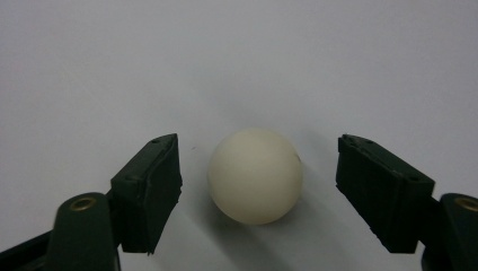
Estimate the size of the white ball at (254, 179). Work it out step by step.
Physical span ~ 3.9 cm
Edges: (254, 128), (254, 224)
Span in the image = 224 - 128 = 96 px
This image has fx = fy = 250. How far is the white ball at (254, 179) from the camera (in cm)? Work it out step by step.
Distance from the camera = focal length * physical span / span in the image = 250 * 3.9 / 96 = 10.2 cm
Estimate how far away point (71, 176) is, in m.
0.122
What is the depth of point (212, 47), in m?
0.160
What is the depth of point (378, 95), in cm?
14.8
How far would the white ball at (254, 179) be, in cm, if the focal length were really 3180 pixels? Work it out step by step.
Distance from the camera = focal length * physical span / span in the image = 3180 * 3.9 / 96 = 129.2 cm
